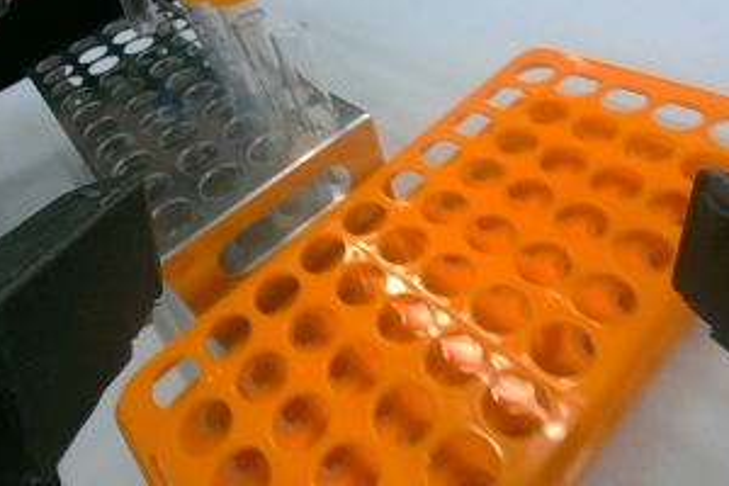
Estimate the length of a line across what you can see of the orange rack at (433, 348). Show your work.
Real size ≈ 12.6 cm
Edge pixels: (369, 177), (594, 452)
Apparent size = √((594 - 369)² + (452 - 177)²) = 355 px
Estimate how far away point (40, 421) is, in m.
0.061
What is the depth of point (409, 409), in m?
0.156
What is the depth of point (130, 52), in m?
0.311
